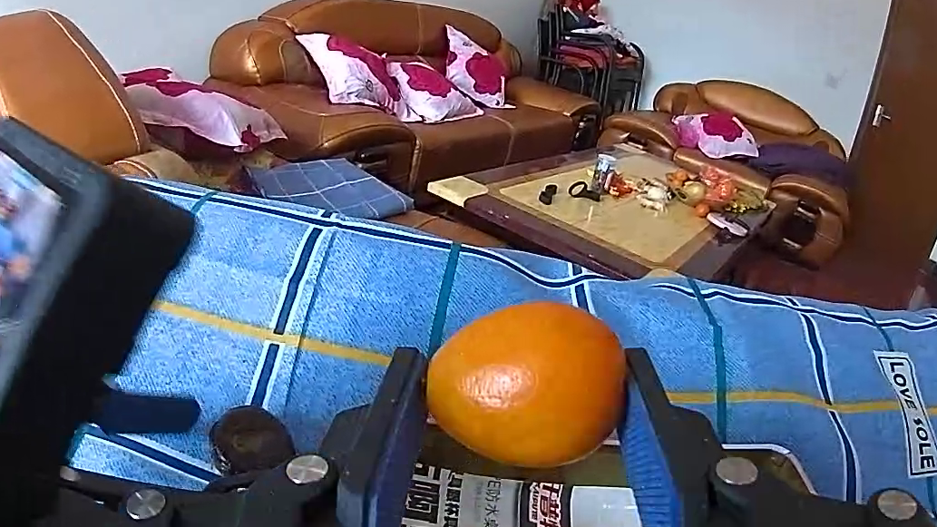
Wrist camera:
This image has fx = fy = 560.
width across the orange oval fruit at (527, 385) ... 3.8 cm
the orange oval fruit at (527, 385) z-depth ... 9.8 cm
